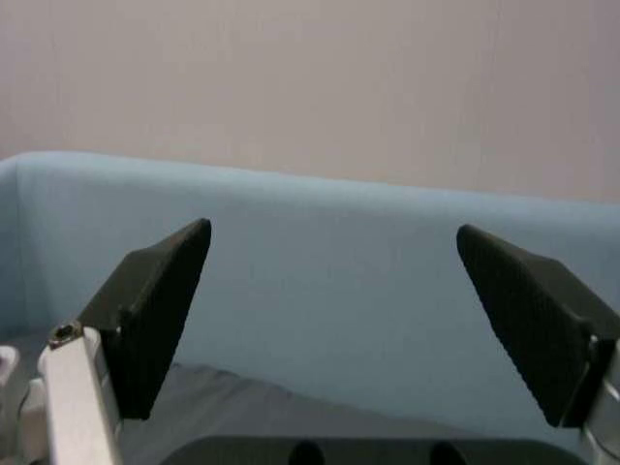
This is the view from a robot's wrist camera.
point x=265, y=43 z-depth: 717 mm
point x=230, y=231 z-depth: 743 mm
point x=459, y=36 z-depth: 637 mm
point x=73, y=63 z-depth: 839 mm
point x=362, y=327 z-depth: 701 mm
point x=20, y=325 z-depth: 884 mm
